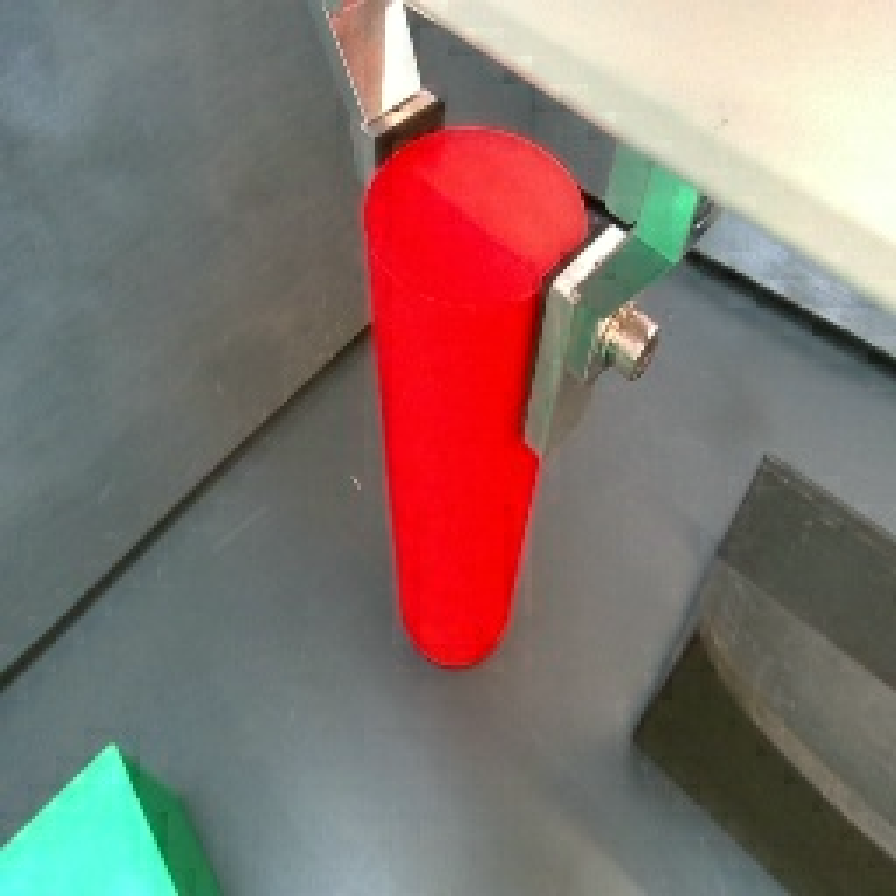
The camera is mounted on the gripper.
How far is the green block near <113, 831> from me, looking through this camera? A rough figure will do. I'd estimate 16 cm.
